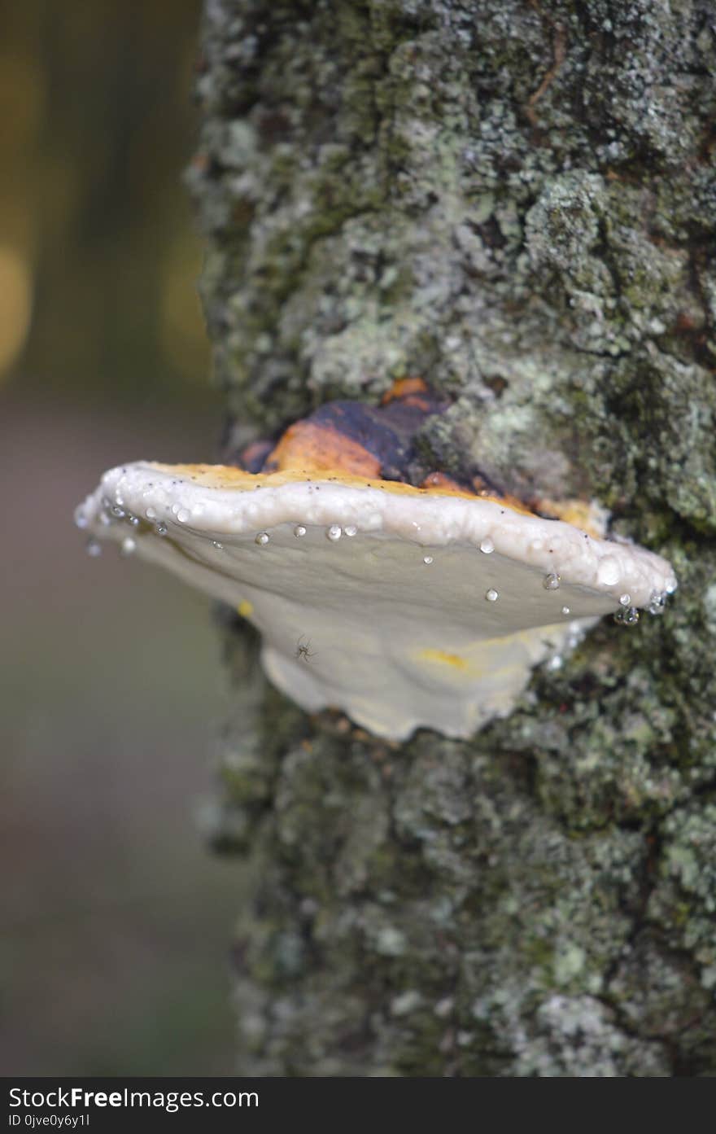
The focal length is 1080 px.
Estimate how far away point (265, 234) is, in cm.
34.0
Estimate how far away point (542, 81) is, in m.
0.279
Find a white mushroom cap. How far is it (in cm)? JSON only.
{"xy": [377, 585], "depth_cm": 24.6}
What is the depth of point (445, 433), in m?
0.289
